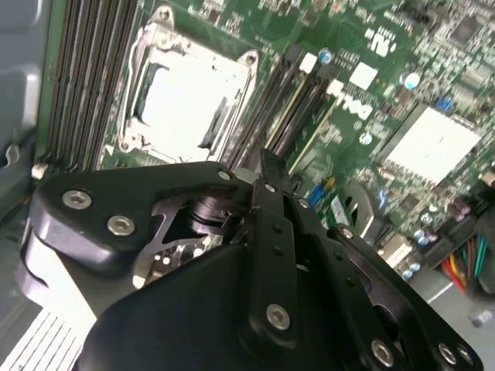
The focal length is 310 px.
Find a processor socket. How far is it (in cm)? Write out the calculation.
Location: (189, 94)
Edges: (137, 74), (237, 122)
Apparent span = sqrt((237 - 137)^2 + (122 - 74)^2) = 111 px
True span ≈ 7.0 cm
Distance = focal length * true span / apparent span = 310 * 7.0 / 111 = 19.5 cm
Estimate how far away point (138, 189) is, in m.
0.087
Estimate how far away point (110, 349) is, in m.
0.051
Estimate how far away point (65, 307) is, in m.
0.071
